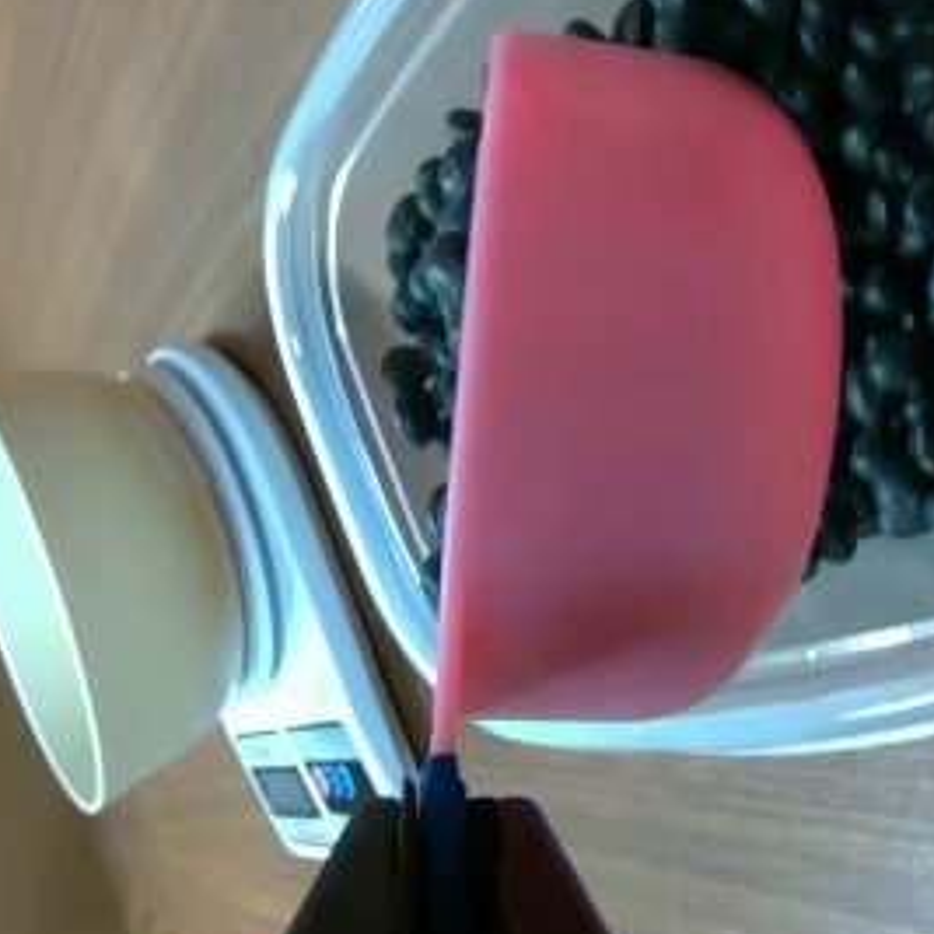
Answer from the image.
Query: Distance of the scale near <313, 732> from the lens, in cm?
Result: 42.6
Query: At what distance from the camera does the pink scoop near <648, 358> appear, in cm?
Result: 9.1
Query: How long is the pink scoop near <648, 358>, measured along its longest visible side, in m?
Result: 0.060
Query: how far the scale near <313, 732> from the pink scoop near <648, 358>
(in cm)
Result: 36.2
